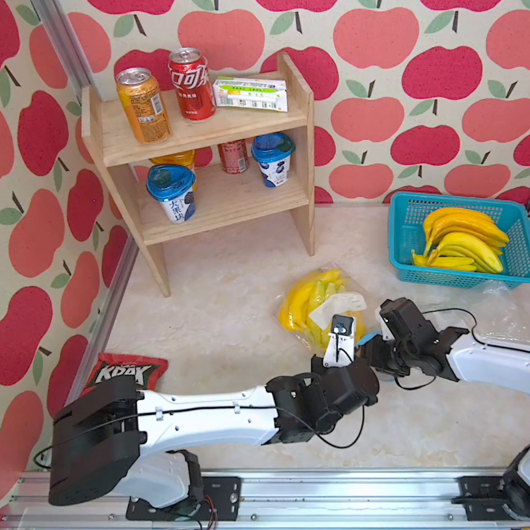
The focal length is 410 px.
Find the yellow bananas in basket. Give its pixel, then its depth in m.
(475, 257), 1.037 m
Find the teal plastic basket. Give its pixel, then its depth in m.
(459, 241), 1.041 m
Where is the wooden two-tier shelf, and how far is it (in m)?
(230, 169), 0.988 m
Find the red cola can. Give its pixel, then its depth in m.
(189, 67), 0.702 m
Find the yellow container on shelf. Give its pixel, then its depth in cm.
(186, 158), 89.2 cm
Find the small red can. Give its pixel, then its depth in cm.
(234, 158), 96.1 cm
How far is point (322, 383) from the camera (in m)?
0.60
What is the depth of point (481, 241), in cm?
102.8
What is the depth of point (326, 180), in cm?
120.7
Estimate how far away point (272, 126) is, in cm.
77.8
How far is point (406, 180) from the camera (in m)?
1.22
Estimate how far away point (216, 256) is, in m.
1.12
